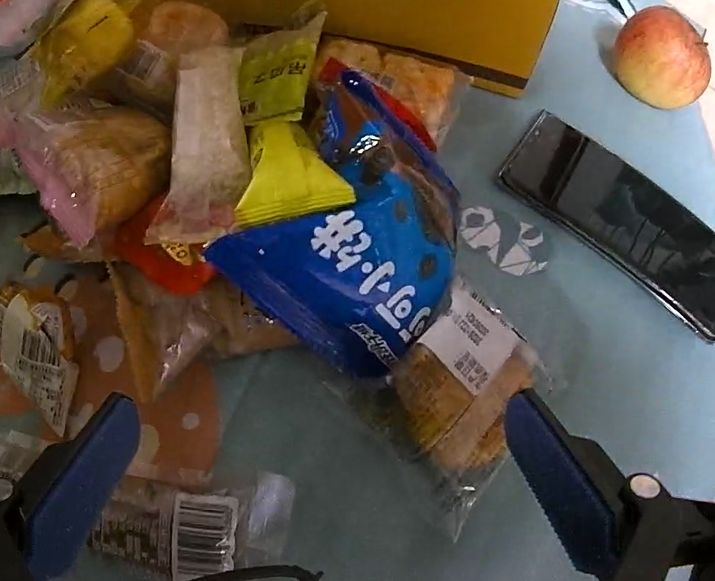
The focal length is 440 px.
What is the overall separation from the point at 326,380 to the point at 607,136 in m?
0.23

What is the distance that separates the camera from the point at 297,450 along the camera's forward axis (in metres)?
0.17

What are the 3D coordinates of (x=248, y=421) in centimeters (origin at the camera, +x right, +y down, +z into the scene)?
(-4.3, 5.3, 16.9)

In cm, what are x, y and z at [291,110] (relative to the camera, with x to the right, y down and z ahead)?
(-2.9, -8.1, 18.7)

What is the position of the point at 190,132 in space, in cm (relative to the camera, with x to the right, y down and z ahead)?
(-6.8, -6.4, 16.2)

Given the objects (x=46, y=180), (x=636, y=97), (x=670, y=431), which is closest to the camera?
(x=46, y=180)

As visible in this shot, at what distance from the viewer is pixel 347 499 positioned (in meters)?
0.16

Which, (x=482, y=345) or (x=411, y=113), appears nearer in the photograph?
(x=482, y=345)

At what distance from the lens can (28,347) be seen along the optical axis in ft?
0.47

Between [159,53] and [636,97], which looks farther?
[636,97]

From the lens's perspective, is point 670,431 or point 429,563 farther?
point 670,431

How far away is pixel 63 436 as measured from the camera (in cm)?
16.0

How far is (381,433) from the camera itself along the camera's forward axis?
17.1 cm

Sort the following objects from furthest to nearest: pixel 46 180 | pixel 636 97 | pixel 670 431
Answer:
pixel 636 97, pixel 670 431, pixel 46 180

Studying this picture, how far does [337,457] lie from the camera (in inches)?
6.55

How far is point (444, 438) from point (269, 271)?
0.09 meters

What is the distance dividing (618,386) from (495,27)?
19.7cm

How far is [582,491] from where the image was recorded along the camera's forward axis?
71mm

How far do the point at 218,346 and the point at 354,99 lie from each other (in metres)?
0.11

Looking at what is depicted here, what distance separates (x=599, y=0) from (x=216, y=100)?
0.40m

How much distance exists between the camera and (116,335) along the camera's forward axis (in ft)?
0.59

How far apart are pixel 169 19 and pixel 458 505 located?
11.12 inches

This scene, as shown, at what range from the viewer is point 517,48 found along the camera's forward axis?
0.702ft
